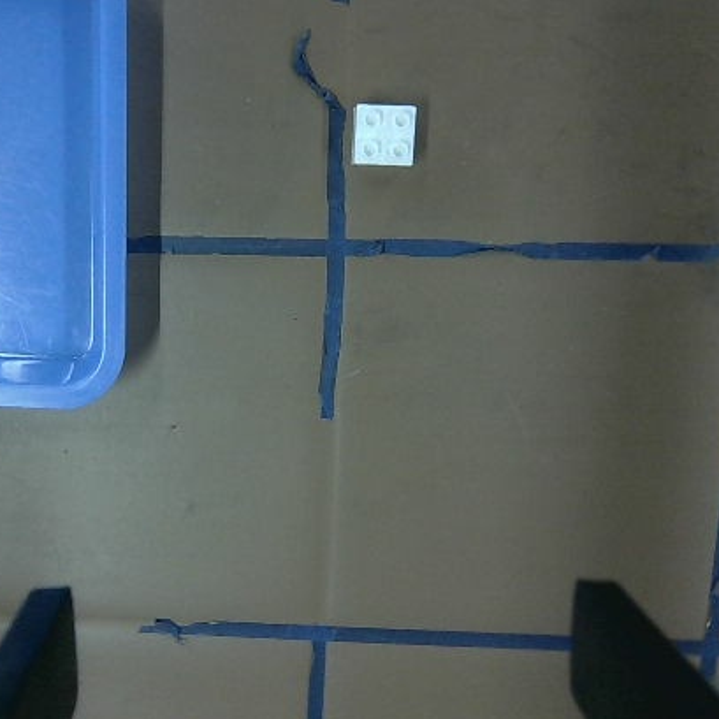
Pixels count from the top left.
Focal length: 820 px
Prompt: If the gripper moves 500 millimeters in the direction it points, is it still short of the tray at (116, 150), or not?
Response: no

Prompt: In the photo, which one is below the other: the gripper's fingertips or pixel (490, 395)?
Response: the gripper's fingertips

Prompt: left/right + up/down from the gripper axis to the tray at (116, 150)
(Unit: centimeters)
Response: left by 8.8 centimeters; up by 11.0 centimeters

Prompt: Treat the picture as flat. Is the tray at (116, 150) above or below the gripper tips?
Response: above

